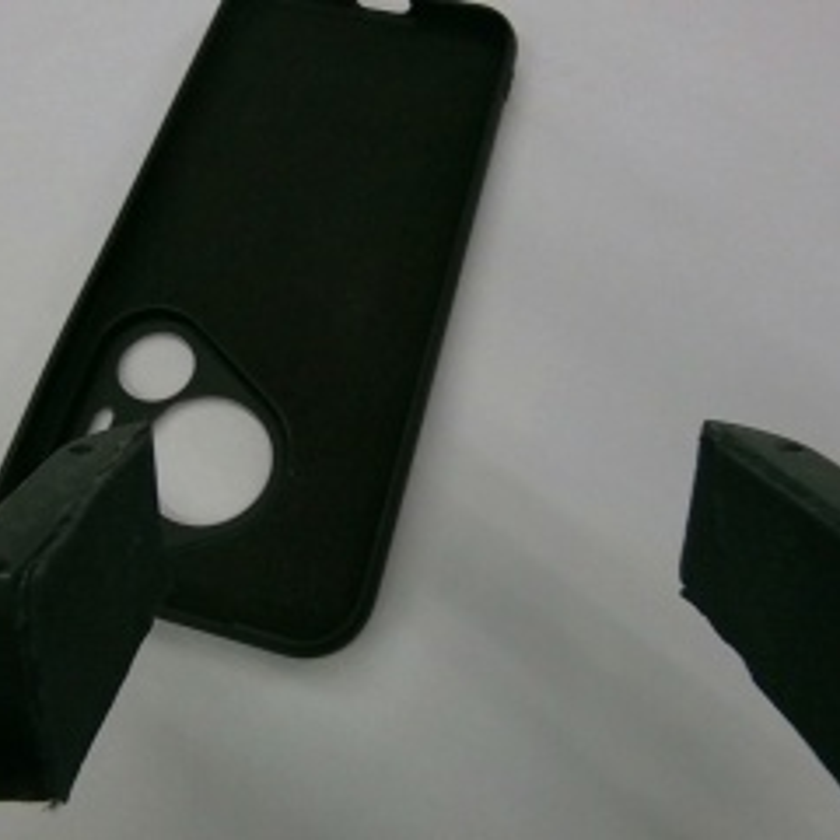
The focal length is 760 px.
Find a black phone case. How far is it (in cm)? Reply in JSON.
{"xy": [281, 257], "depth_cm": 18.1}
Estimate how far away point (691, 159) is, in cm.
18.9
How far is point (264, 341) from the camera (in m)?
0.173
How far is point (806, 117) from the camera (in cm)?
19.2
